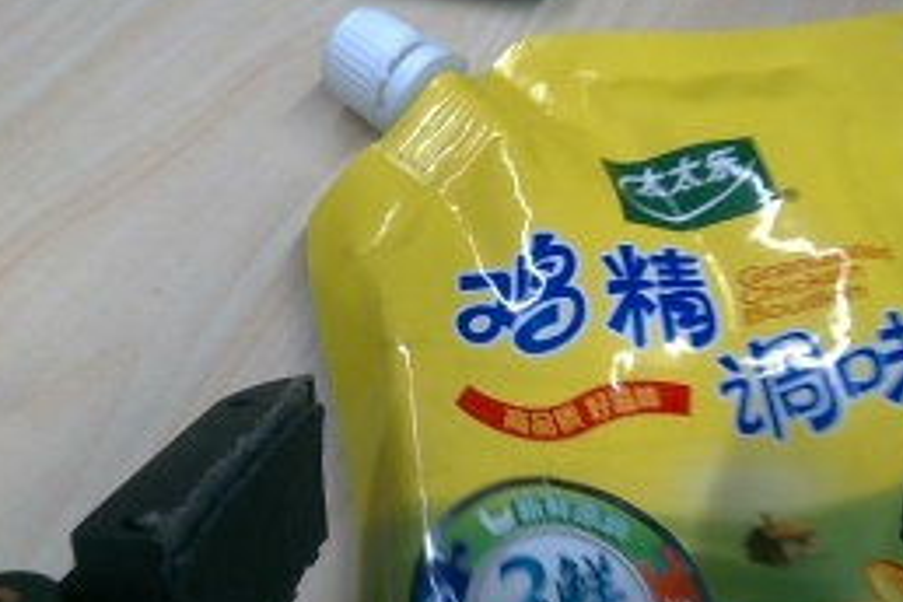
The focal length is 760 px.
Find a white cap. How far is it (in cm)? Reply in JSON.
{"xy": [383, 61], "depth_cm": 14.8}
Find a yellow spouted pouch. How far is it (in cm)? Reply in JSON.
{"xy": [670, 239], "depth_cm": 13.6}
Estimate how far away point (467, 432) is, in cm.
11.3
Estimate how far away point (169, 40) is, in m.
0.162
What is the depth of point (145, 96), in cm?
15.5
